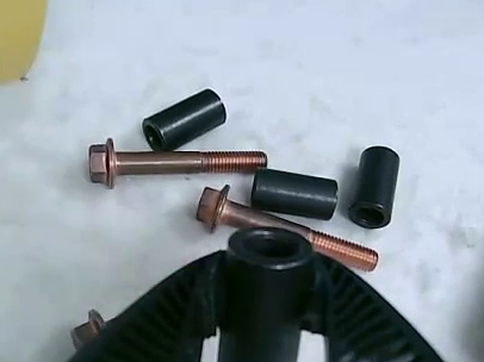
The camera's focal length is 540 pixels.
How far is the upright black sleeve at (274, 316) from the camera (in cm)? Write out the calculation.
True span ~ 1.9 cm
Endpoints: (225, 310), (303, 320)
Span in pixels = sqrt((303 - 225)**2 + (320 - 310)**2) = 79 px
Depth = focal length * true span / span in pixels = 540 * 1.9 / 79 = 13.0 cm
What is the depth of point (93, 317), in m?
0.17
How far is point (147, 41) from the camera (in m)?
0.27
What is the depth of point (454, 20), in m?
0.33
